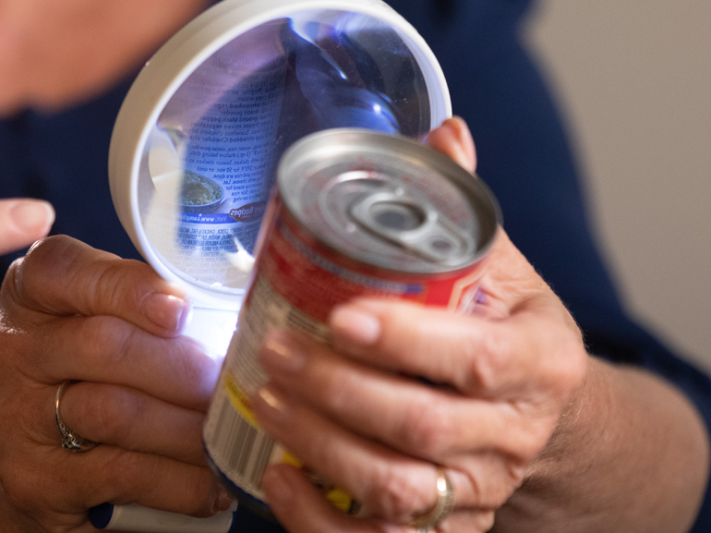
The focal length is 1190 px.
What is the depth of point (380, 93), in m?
0.427
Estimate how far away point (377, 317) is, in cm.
31.9
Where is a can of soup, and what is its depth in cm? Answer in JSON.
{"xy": [343, 260], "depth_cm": 31.5}
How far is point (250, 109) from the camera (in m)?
0.416
